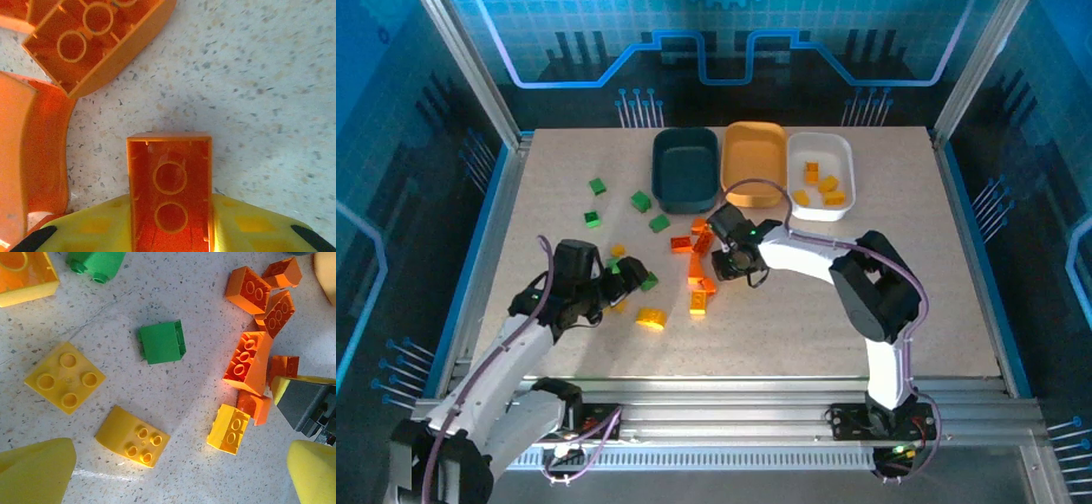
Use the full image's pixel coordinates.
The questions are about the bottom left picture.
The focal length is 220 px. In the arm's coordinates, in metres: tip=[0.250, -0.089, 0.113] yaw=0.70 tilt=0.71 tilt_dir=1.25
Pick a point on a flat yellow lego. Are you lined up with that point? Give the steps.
Flat yellow lego: at (64, 377)
Where the gripper would land if lowered vertically: (106, 400)
Offset right in the image ≈ -0.035 m
Offset up in the image ≈ 0.027 m
Image right, in the arm's axes = (cos(yaw), sin(yaw)) = (cos(0.70), sin(0.70)) = (0.765, 0.644)
Image up, in the arm's axes = (-sin(yaw), cos(yaw)) = (-0.644, 0.765)
Move = offset right × image right + offset up × image up = -0.035 × (0.765, 0.644) + 0.027 × (-0.644, 0.765) = (-0.044, -0.002) m
Target = tip + move = (0.250, -0.089) + (-0.044, -0.002) = (0.206, -0.091) m
Length of the move = √((-0.044)² + (-0.002)²) = 0.044 m
Lined up (within 0.02 m)? 0.044 ≥ 0.02, so no
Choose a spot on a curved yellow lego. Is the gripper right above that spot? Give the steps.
Curved yellow lego: at (131, 436)
Where the gripper would land if lowered vertically: (106, 400)
Offset right in the image ≈ 0.012 m
Offset up in the image ≈ -0.027 m
Image right, in the arm's axes = (cos(yaw), sin(yaw)) = (cos(0.70), sin(0.70)) = (0.765, 0.644)
Image up, in the arm's axes = (-sin(yaw), cos(yaw)) = (-0.644, 0.765)
Move = offset right × image right + offset up × image up = 0.012 × (0.765, 0.644) + (-0.027) × (-0.644, 0.765) = (0.027, -0.013) m
Target = tip + move = (0.250, -0.089) + (0.027, -0.013) = (0.277, -0.102) m
Length of the move = √(0.027² + (-0.013)²) = 0.030 m
Lined up (within 0.02 m)? 0.030 ≥ 0.02, so no
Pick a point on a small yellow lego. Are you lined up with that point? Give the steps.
Small yellow lego: at (231, 428)
Where the gripper would land if lowered vertically: (106, 400)
Offset right in the image ≈ 0.127 m
Offset up in the image ≈ -0.047 m
Image right, in the arm's axes = (cos(yaw), sin(yaw)) = (cos(0.70), sin(0.70)) = (0.765, 0.644)
Image up, in the arm's axes = (-sin(yaw), cos(yaw)) = (-0.644, 0.765)
Move = offset right × image right + offset up × image up = 0.127 × (0.765, 0.644) + (-0.047) × (-0.644, 0.765) = (0.127, 0.046) m
Target = tip + move = (0.250, -0.089) + (0.127, 0.046) = (0.377, -0.043) m
Length of the move = √(0.127² + 0.046²) = 0.135 m
Lined up (within 0.02 m)? 0.135 ≥ 0.02, so no
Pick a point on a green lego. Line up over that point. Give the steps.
Green lego: at (162, 342)
Where the gripper would land if lowered vertically: (106, 400)
Offset right in the image ≈ 0.039 m
Offset up in the image ≈ 0.047 m
Image right, in the arm's axes = (cos(yaw), sin(yaw)) = (cos(0.70), sin(0.70)) = (0.765, 0.644)
Image up, in the arm's axes = (-sin(yaw), cos(yaw)) = (-0.644, 0.765)
Move = offset right × image right + offset up × image up = 0.039 × (0.765, 0.644) + 0.047 × (-0.644, 0.765) = (0.000, 0.061) m
Target = tip + move = (0.250, -0.089) + (0.000, 0.061) = (0.250, -0.028) m
Length of the move = √(0.000² + 0.061²) = 0.061 m
Already lined up (within 0.02 m)? 0.061 ≥ 0.02, so no
